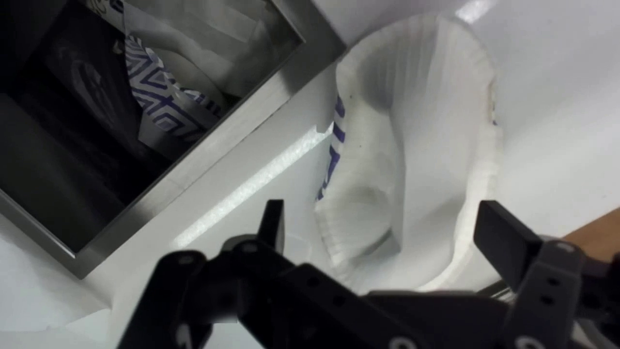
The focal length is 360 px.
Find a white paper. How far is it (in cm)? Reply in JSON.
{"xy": [436, 120], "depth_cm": 18.2}
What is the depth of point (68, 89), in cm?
44.1
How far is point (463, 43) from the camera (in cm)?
17.7
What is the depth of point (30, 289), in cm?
28.3
